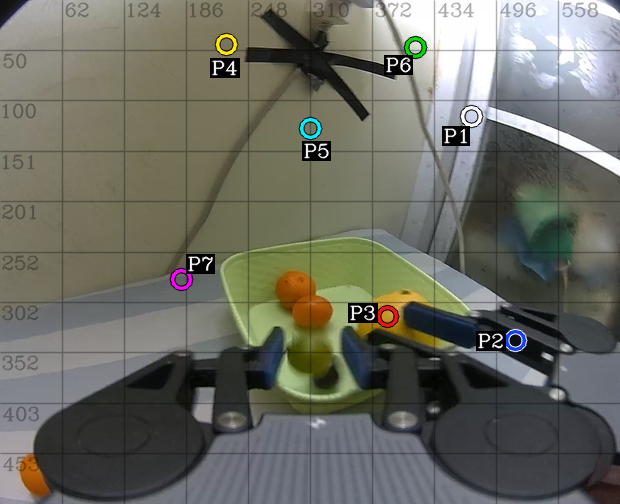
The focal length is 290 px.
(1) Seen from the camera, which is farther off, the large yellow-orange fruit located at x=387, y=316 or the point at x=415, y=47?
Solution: The point at x=415, y=47.
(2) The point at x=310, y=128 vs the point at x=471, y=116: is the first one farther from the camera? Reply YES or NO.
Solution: NO.
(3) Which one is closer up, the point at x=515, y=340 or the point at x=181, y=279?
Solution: The point at x=515, y=340.
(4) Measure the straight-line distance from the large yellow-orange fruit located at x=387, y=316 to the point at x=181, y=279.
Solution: 24.5cm.
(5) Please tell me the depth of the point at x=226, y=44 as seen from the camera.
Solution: 23.0cm.
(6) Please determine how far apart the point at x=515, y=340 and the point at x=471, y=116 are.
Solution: 45.2cm.
